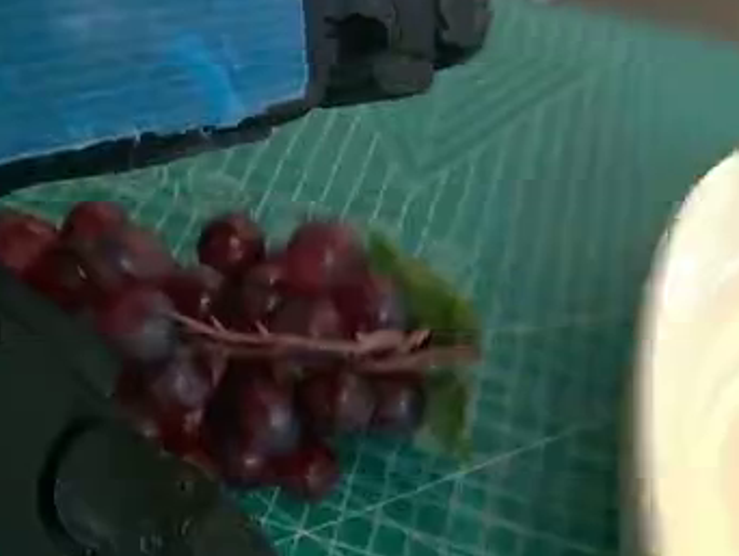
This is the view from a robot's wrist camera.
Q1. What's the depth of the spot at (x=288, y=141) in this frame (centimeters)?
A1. 31.9 cm.

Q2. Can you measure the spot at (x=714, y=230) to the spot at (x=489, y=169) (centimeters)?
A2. 9.4 cm.

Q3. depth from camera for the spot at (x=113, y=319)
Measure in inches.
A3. 7.2 in.

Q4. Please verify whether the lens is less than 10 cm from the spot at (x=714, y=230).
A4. No.

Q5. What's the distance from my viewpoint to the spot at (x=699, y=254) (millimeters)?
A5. 255 mm.

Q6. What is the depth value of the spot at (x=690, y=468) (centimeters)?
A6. 25.0 cm.

